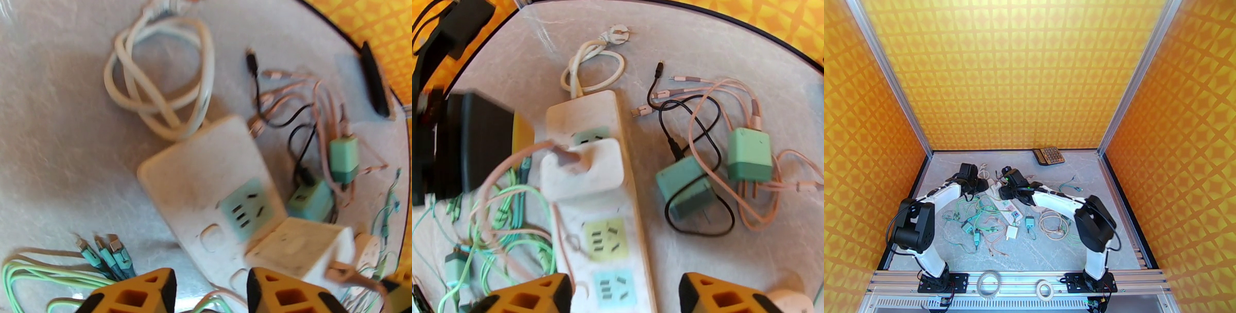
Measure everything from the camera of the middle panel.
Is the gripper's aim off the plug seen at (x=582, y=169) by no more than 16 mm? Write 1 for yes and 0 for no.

0

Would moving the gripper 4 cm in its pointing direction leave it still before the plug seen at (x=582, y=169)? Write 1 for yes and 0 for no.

1

